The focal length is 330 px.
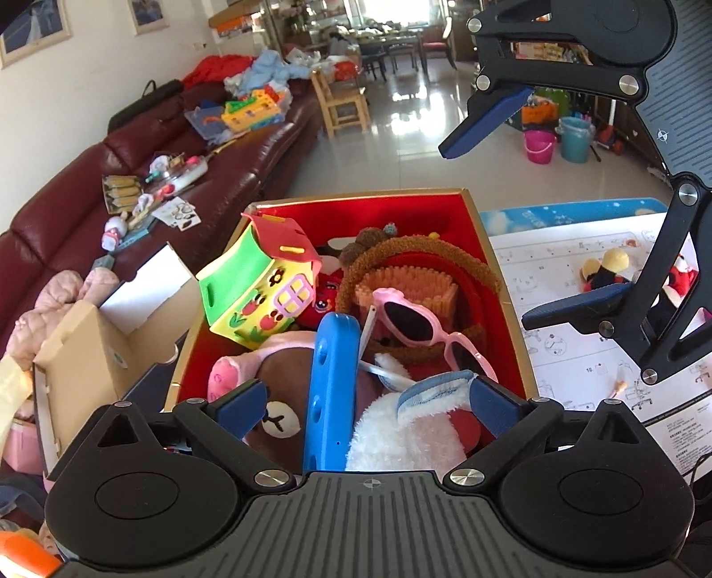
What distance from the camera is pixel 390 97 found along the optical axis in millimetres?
3213

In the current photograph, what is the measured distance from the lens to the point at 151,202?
3.839 ft

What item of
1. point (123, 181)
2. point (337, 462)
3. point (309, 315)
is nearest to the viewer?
point (337, 462)

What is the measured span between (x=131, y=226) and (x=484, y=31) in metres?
1.469

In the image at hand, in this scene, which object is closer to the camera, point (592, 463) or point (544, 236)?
point (592, 463)

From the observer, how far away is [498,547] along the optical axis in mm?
38

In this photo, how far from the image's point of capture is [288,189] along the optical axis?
6.426 feet

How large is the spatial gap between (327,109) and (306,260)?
2588 mm

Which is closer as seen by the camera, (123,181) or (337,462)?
(337,462)

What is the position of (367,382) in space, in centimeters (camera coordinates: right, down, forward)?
(-0.2, 6.2, 25.2)

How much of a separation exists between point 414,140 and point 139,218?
6.199ft

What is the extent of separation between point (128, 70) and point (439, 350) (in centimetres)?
244.4

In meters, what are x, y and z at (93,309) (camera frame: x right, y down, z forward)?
(-0.601, 0.018, 0.539)

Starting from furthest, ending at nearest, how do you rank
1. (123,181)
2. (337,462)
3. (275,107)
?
(275,107) → (123,181) → (337,462)

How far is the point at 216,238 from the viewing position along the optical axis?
3.555ft

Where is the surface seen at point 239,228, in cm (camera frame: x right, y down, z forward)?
(-15.4, -8.7, 36.7)

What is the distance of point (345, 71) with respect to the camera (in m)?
2.435

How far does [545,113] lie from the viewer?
1.944m

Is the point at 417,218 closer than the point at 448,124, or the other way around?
the point at 417,218

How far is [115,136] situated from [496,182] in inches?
83.03

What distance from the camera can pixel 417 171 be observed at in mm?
1879

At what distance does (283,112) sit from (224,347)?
1997 millimetres

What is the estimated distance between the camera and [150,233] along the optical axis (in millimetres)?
1041
